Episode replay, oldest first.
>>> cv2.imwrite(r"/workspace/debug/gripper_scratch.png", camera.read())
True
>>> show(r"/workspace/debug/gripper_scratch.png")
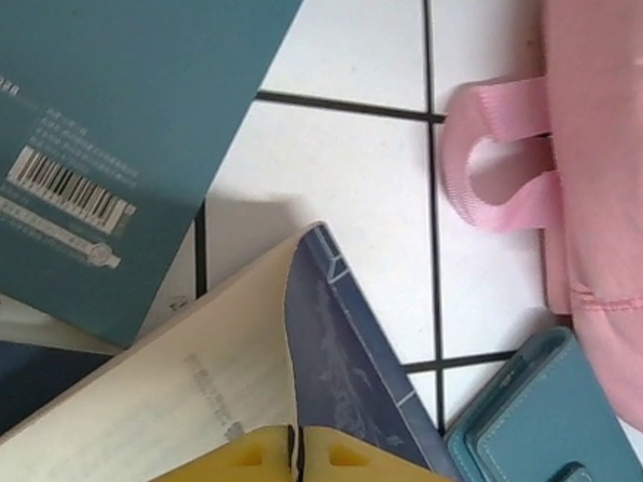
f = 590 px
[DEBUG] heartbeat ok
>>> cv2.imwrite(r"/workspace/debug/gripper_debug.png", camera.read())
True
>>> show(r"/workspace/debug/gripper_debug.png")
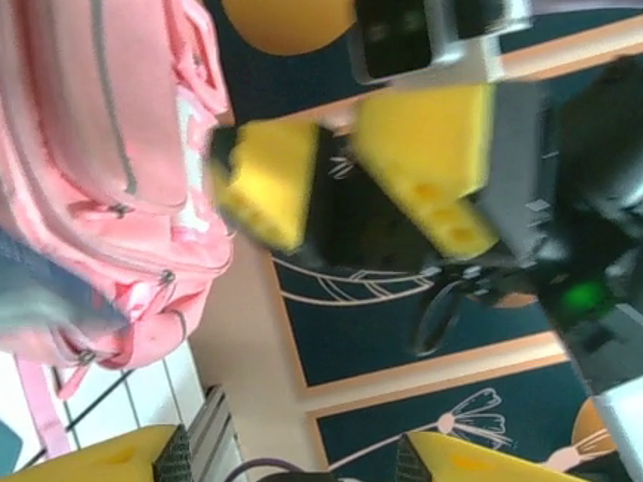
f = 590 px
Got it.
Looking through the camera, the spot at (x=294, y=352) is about 0.771 m away.
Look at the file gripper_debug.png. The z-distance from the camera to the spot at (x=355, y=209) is 0.263 m.
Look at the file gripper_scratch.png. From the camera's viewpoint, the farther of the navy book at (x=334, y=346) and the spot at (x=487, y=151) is the spot at (x=487, y=151).
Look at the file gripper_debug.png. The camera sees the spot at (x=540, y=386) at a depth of 0.776 m.
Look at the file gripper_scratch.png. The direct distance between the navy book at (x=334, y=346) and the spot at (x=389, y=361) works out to 0.023 m.
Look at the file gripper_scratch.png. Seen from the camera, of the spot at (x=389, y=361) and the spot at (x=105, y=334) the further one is the spot at (x=389, y=361).
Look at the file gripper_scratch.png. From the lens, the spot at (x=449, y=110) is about 0.248 m away.
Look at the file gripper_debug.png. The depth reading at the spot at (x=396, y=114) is 0.170 m.
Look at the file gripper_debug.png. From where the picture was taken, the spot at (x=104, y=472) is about 0.073 m away.
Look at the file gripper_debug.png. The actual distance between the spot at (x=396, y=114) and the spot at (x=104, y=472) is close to 0.127 m.
